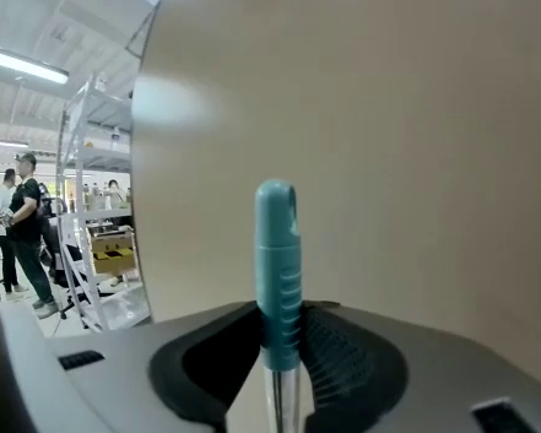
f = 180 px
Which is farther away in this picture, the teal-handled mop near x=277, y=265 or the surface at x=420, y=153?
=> The surface at x=420, y=153.
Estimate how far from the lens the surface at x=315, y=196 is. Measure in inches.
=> Approximately 6.2 in.
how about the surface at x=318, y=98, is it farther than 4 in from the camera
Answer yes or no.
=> Yes.
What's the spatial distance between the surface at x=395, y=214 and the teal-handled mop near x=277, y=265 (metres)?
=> Approximately 0.112 m.
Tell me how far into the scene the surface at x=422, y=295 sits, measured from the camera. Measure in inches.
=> Approximately 5.0 in.
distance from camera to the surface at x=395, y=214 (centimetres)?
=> Approximately 13.2 cm.
